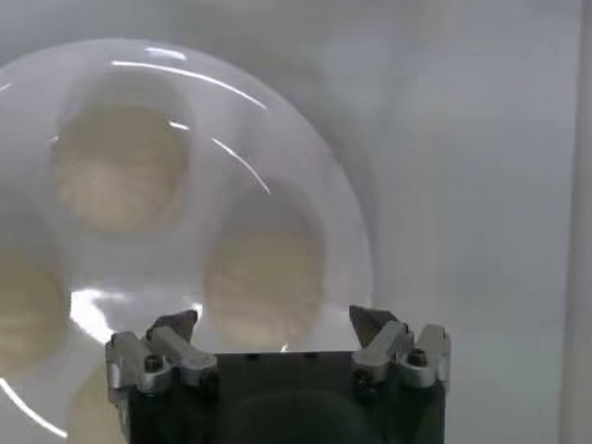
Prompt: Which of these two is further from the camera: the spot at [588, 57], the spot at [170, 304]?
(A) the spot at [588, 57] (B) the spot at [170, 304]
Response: A

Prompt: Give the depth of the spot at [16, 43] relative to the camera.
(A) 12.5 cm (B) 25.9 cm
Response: B

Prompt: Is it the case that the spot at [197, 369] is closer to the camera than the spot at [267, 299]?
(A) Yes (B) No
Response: A

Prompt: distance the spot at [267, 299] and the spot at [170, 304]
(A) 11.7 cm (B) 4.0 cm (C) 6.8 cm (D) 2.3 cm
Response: C

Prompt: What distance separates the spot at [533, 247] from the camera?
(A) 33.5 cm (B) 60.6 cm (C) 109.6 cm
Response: A

